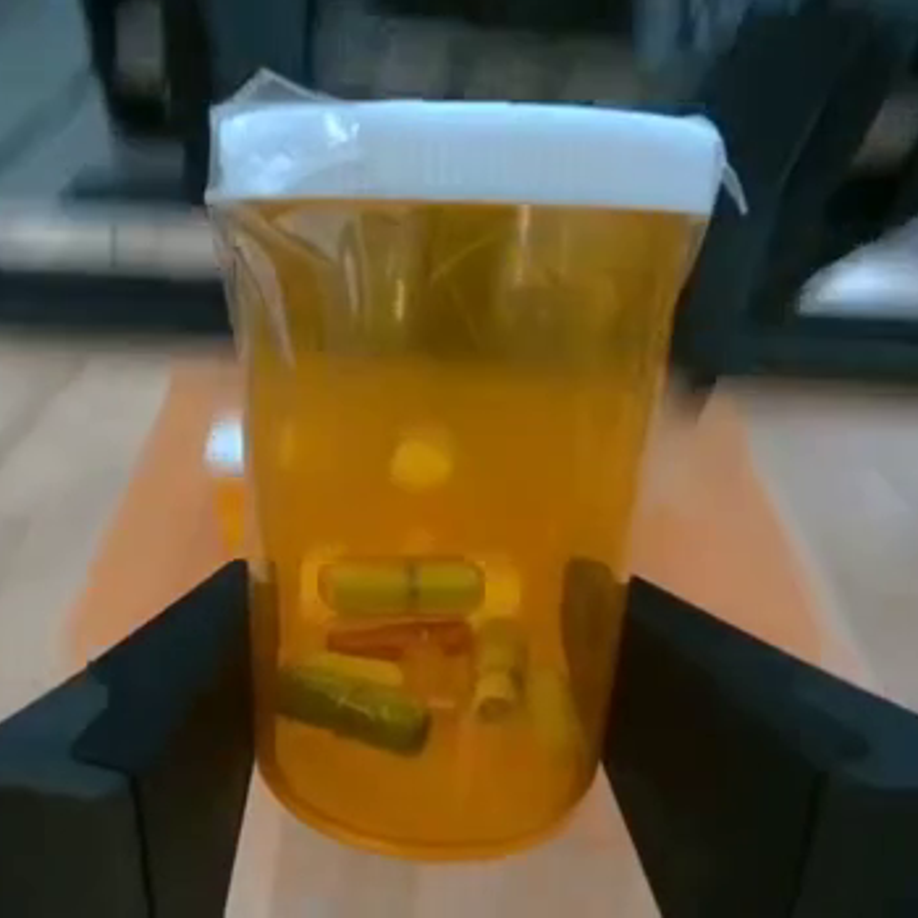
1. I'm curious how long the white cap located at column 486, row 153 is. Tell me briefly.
around 4.2 centimetres
